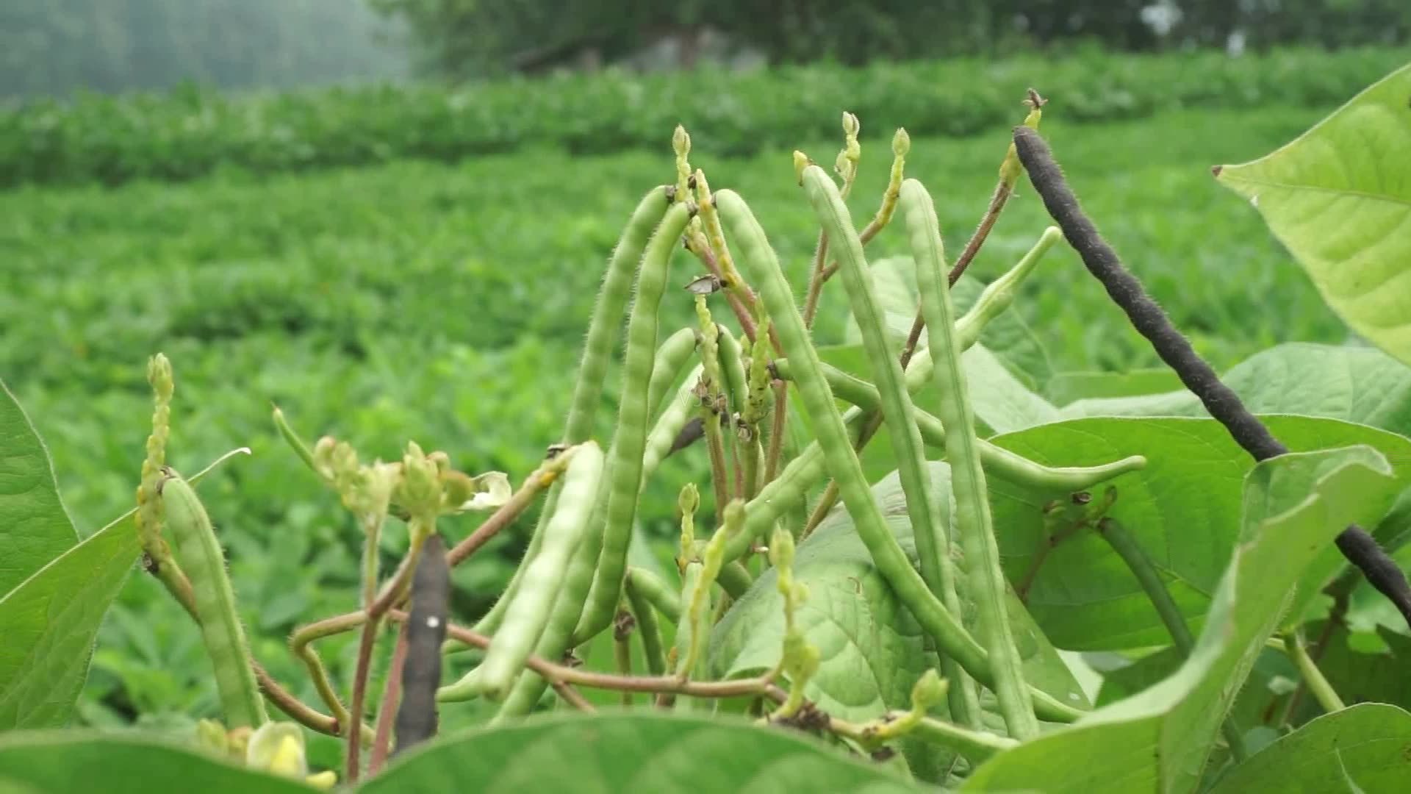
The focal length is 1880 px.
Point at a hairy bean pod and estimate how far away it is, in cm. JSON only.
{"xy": [896, 420], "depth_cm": 32.9}
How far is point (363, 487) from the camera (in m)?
0.28
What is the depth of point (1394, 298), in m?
0.35
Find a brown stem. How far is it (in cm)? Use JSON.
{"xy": [627, 680], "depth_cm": 28.8}
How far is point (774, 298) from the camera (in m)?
0.33
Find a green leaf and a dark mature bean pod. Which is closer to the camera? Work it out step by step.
Green leaf: pixel (633, 760), depth ≈ 24.2 cm
Dark mature bean pod: pixel (423, 646), depth ≈ 26.9 cm
Depths: 24.2 < 26.9
Closer to the camera: green leaf
